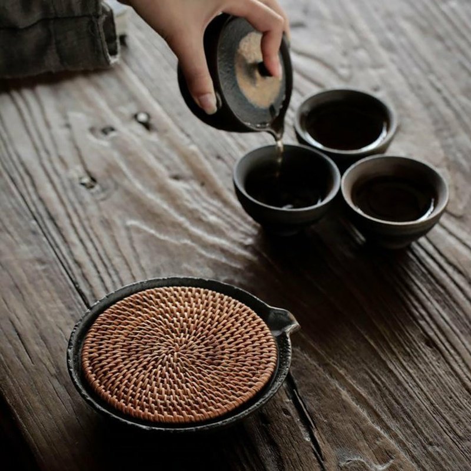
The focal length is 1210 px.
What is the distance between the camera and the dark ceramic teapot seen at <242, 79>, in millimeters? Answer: Depth: 862 mm.
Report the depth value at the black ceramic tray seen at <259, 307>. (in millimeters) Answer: That's 796 mm.
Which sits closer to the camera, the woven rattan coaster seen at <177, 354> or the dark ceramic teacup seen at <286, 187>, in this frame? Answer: I'd say the woven rattan coaster.
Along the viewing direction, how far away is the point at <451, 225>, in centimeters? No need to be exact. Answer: 92 cm.
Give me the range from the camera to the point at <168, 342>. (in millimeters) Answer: Roughly 759 mm from the viewpoint.
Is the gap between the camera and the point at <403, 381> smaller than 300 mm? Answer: No.
